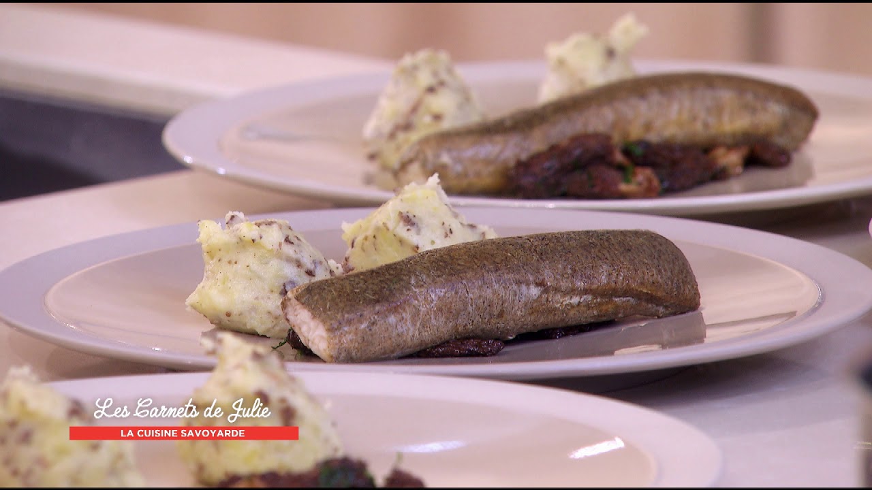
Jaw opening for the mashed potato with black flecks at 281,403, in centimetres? 5.2
